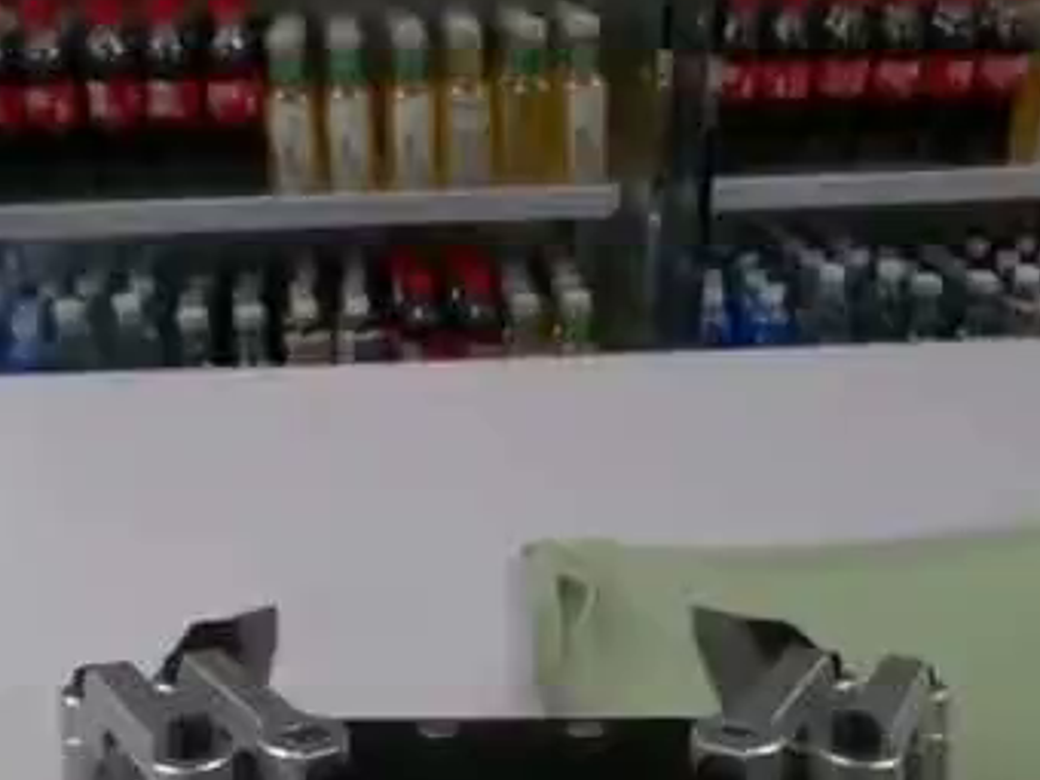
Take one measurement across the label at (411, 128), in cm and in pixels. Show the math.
Real size ≈ 11.5 cm
Endpoints: (411, 93), (411, 188)
Size in pixels = 188 - 93 = 95 px
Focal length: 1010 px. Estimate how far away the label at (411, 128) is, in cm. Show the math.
Distance from the camera = focal length × real size / size in pixels = 1010 × 11.5 / 95 = 122.3 cm
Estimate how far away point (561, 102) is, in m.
1.256
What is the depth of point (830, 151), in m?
1.315
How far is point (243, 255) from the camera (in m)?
1.488
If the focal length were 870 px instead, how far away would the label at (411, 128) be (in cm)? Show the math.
Distance from the camera = focal length × real size / size in pixels = 870 × 11.5 / 95 = 105.3 cm
